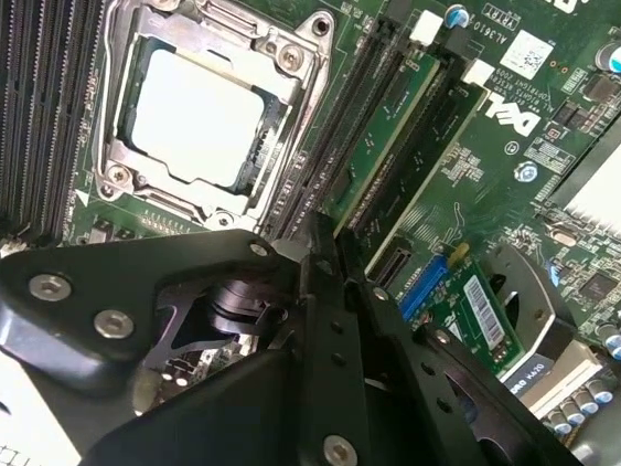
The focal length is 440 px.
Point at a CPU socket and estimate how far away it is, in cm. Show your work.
Location: (211, 98)
Edges: (102, 102), (308, 124)
Apparent size = sqrt((308 - 102)^2 + (124 - 102)^2) = 207 px
Physical size: about 7.8 cm
Distance = focal length * physical size / apparent size = 440 * 7.8 / 207 = 16.6 cm
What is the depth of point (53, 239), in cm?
19.8
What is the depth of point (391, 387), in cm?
9.7
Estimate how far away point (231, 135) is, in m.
0.163
